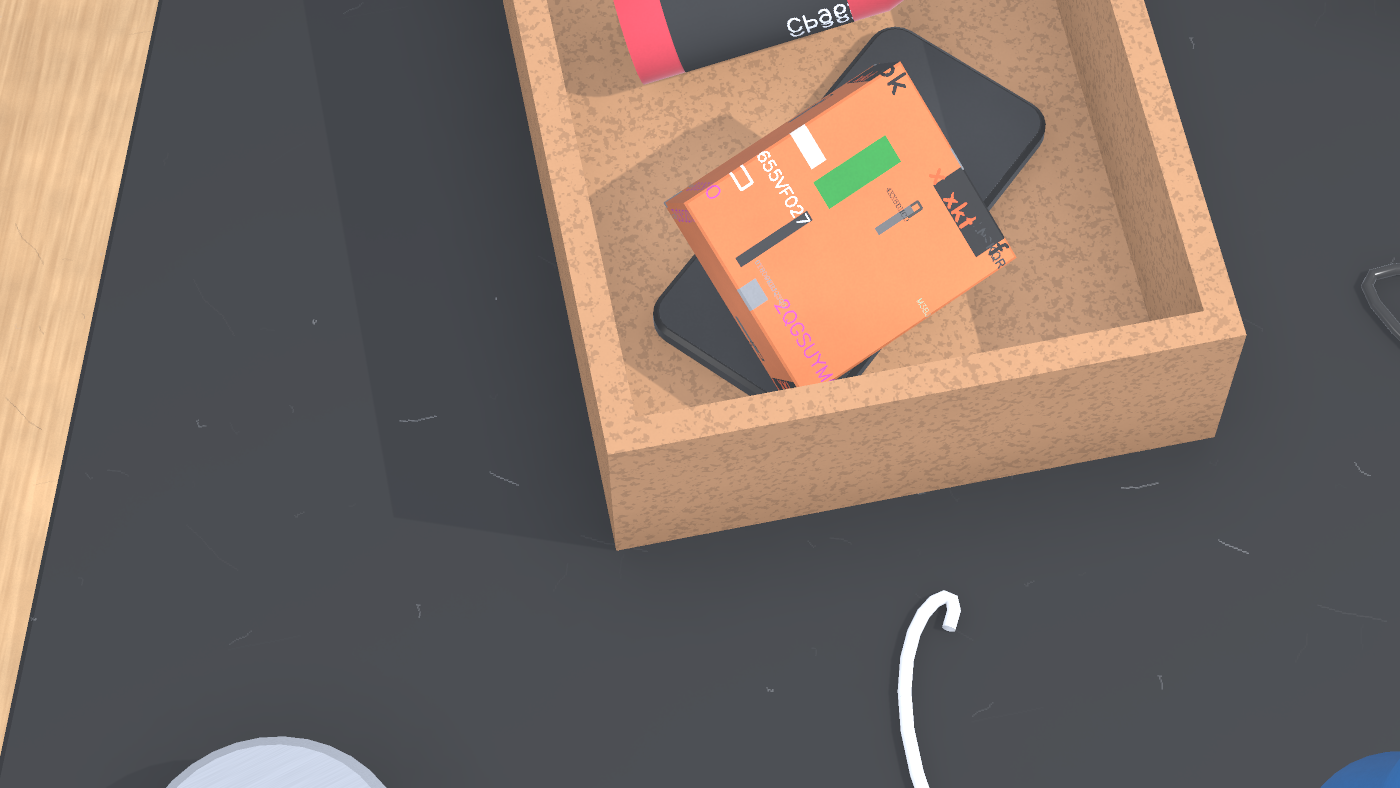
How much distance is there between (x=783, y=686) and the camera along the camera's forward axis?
1.032 m

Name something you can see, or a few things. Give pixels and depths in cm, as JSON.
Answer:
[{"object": "box", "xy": [841, 229], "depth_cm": 103.6}]

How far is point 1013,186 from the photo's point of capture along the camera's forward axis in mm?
1106

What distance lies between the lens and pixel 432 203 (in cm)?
110.9

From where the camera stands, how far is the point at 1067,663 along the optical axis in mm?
1034

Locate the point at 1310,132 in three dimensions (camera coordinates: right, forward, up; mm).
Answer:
(210, 1117, 90)

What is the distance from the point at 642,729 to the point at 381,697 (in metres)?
0.084

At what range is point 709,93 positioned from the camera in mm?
1123

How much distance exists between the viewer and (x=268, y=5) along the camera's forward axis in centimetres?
114.4

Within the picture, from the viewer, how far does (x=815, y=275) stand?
1035 mm

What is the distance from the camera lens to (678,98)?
112.2 cm

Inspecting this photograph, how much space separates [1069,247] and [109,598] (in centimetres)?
33.9

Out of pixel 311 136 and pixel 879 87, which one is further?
pixel 311 136

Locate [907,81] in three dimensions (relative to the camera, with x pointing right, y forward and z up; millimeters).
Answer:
(66, 1038, 100)

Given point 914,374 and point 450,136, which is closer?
point 914,374

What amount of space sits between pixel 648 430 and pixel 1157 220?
0.184 m

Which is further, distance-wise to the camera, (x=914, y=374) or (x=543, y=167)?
(x=543, y=167)

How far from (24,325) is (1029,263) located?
1.074 m
